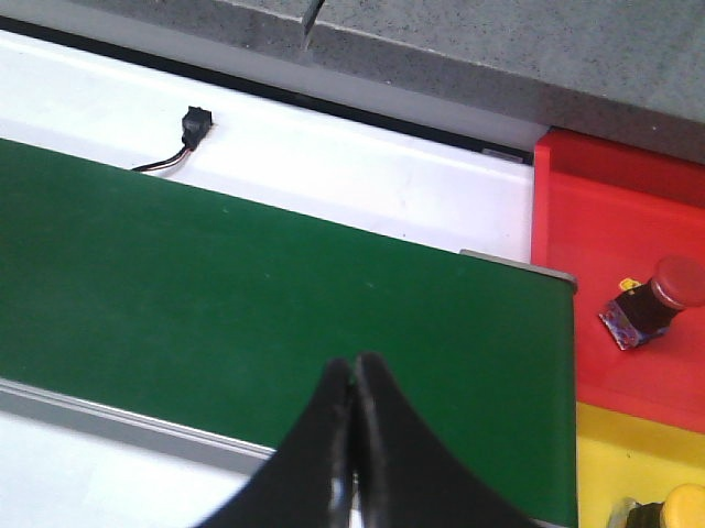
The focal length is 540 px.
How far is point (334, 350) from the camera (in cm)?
30.4
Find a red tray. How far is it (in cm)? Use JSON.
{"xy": [618, 208], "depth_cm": 48.8}
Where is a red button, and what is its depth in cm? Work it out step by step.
Location: (679, 277)
Edge pixels: (679, 256), (679, 308)
Size in the image = 308 - 256 = 52 px
True size ≈ 3.6 cm
Distance from the camera = focal length * true size / size in the image = 540 * 3.6 / 52 = 37.4 cm
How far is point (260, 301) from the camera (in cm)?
31.5
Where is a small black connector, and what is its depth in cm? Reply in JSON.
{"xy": [196, 121], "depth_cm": 47.0}
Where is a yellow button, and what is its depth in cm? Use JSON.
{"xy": [684, 506], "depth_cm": 27.3}
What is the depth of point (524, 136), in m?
0.489
